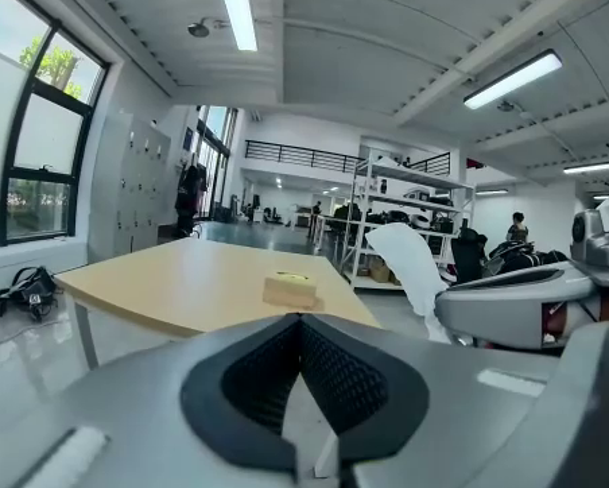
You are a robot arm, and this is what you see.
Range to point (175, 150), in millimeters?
3090mm
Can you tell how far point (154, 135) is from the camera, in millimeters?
1914mm
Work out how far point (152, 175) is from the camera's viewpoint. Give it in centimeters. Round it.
213cm
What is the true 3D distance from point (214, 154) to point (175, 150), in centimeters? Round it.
154cm
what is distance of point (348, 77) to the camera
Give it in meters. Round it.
2.06m
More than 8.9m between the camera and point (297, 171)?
no
